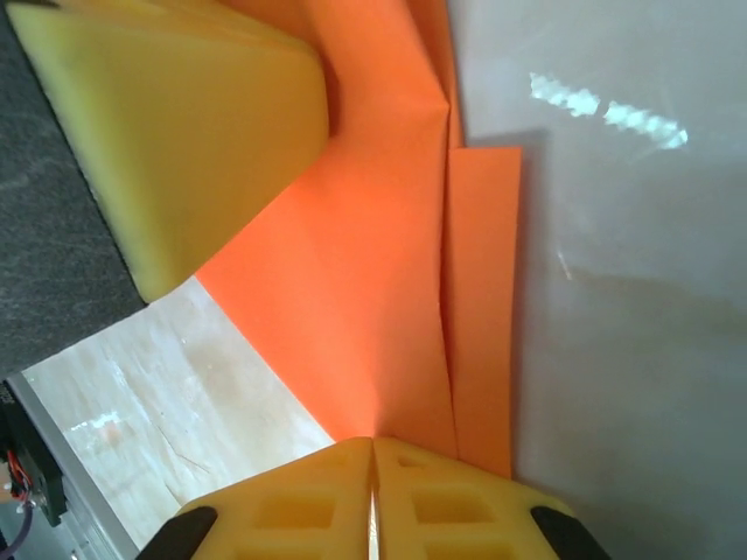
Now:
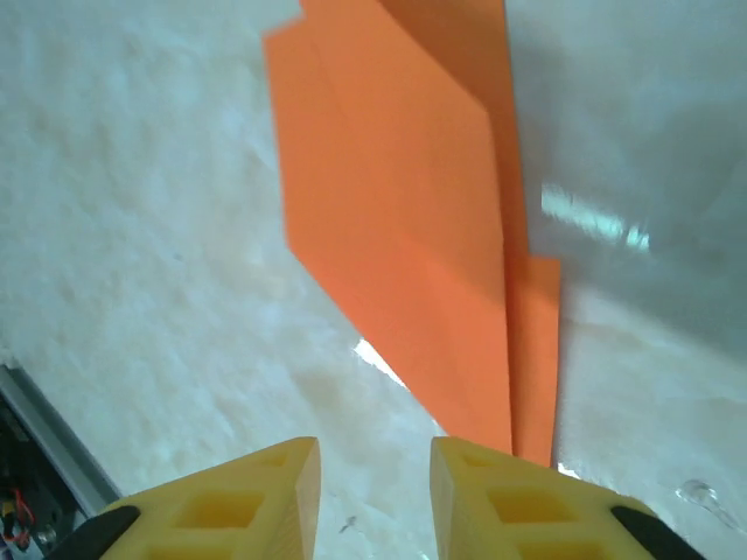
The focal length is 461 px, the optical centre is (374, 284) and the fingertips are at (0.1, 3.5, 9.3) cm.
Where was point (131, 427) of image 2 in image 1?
[72, 397]
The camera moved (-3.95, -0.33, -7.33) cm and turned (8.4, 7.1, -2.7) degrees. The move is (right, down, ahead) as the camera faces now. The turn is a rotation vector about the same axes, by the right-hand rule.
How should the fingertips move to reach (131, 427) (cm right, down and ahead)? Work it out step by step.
In image 1: (72, 397)
Lens distortion: small
Corrected for the turn = (72, 397) rotated by (-8.4, -7.1, 2.7) degrees = (-44, 469)
Shift in x = -44 - 131 = -175 px
Pixels from centre = -44 - 374 = -418 px
Depth = (focal length * move right - pixels from centre * move ahead) / shift = (461 * (-3.95) - (-418) * (-7.33)) / (-175) = (-1820.95 - 3063.94) / (-175) = -4884.89 / (-175) = 27.9 cm
Right of the camera ~ -14.9 cm
Down from the camera ~ 8.7 cm
Offset = (right, down, depth) - fingertips = (-14.9, 8.7, 27.9) - (0.1, 3.5, 9.3) = (-15.0, 5.2, 18.6) cm
Is that point where the fingertips would close? no
